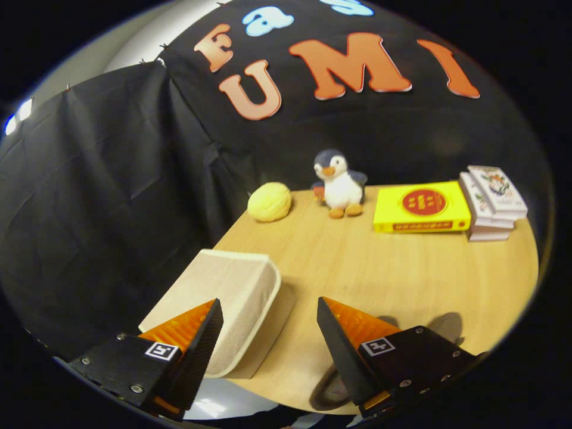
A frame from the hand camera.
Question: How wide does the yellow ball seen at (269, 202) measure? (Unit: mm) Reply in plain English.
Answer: Width-wise, the yellow ball seen at (269, 202) comes in at 168 millimeters.

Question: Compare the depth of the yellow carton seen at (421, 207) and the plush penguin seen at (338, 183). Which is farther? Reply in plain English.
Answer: Comparing the yellow carton seen at (421, 207) with the plush penguin seen at (338, 183), the object at greater depth is the plush penguin.

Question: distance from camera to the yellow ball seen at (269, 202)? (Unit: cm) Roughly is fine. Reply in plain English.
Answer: The z-distance from the camera to the yellow ball seen at (269, 202) is 71 centimeters.

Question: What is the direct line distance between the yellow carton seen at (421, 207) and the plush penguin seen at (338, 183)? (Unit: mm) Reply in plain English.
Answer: The yellow carton seen at (421, 207) and the plush penguin seen at (338, 183) sit about 277 millimeters from each other.

